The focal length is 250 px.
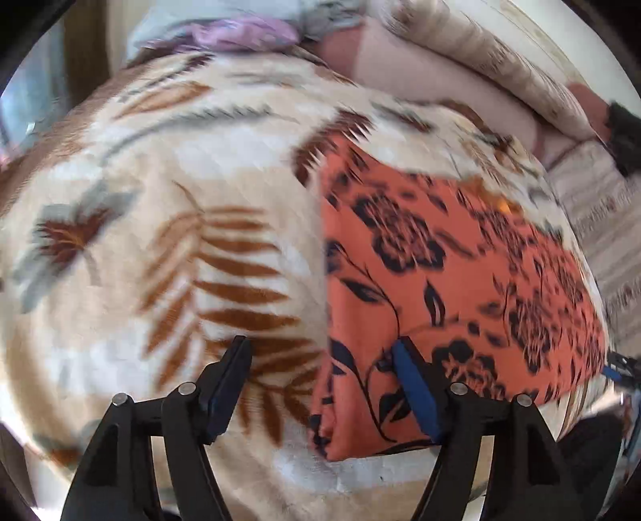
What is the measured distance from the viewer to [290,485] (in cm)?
9.5

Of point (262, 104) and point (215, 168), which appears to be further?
point (262, 104)

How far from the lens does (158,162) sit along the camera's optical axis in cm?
17.8

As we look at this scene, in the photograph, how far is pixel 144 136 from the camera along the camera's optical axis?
0.20 metres

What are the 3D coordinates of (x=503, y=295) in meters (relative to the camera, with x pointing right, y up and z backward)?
(0.159, -0.018, -0.169)

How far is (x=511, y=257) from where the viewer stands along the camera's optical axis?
0.20m

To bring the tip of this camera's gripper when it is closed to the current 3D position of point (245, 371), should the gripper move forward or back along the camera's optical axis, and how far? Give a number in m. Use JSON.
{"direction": "back", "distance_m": 0.027}

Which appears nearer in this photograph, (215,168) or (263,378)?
(263,378)

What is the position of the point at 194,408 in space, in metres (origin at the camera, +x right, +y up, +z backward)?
(-0.041, -0.044, -0.065)

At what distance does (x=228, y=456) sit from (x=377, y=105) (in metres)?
0.51

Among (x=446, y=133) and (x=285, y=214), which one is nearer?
(x=285, y=214)

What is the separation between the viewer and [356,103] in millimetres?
338

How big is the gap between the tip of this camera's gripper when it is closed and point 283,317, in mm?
25

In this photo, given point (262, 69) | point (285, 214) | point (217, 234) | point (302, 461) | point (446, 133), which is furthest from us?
point (446, 133)

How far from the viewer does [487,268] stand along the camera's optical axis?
0.592 feet

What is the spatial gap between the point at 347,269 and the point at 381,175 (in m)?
0.12

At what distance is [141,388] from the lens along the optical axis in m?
0.10

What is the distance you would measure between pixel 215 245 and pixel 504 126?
2.579ft

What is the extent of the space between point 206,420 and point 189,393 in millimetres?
12

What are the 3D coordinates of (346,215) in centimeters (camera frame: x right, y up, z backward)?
(1.8, 4.0, -16.3)

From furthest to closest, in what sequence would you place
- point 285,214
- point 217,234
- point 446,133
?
point 446,133 > point 285,214 > point 217,234

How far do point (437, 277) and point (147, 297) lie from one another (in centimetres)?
19.1

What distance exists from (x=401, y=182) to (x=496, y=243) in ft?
0.39

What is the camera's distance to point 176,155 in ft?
0.62

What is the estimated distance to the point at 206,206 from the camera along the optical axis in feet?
0.54

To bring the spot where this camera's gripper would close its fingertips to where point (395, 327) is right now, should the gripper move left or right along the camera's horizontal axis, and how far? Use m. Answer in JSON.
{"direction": "right", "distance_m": 0.042}

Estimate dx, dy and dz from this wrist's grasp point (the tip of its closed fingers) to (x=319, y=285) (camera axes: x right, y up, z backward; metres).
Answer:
(0.000, 0.028, -0.028)
